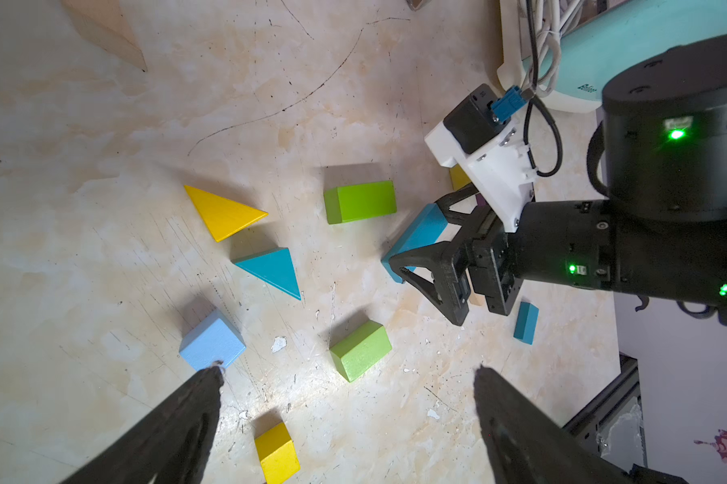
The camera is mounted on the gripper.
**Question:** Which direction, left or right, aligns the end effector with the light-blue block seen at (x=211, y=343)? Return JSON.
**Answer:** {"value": "left"}

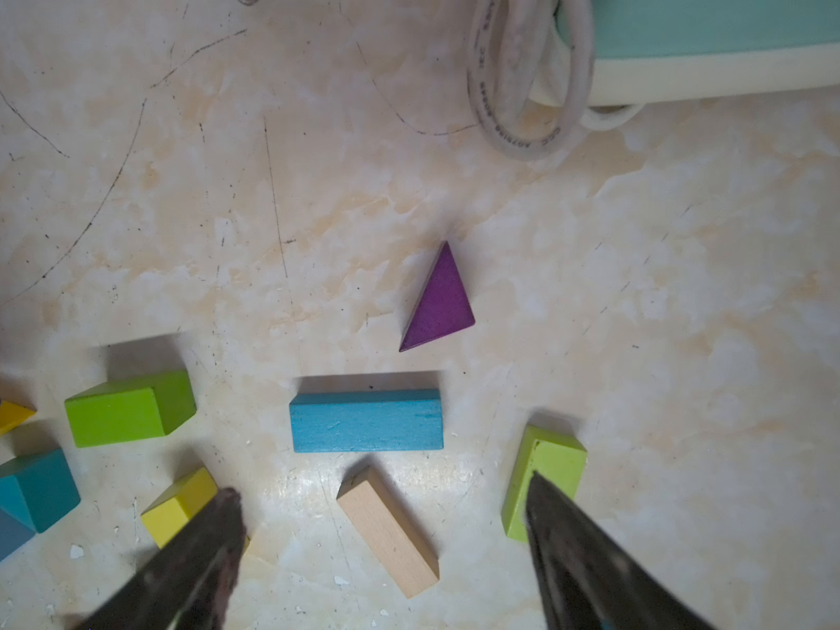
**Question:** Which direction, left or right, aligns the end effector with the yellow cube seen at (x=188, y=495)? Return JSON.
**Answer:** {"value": "left"}

